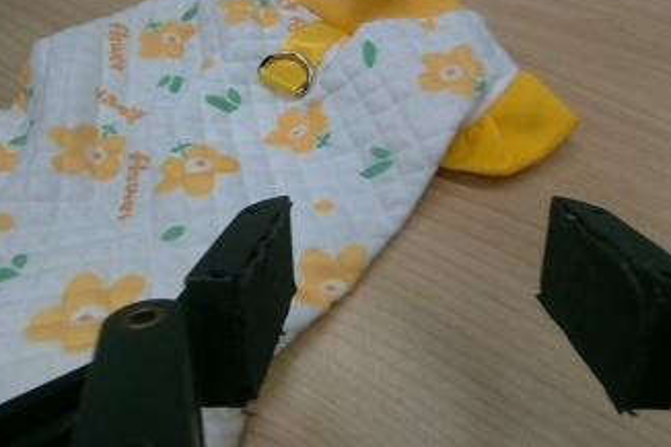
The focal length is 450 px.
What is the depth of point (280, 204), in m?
0.096
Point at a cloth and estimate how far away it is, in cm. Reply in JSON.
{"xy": [103, 176], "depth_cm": 16.8}
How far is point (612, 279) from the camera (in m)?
0.077
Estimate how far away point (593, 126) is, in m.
0.198
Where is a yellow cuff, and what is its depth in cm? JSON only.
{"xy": [527, 122], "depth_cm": 17.6}
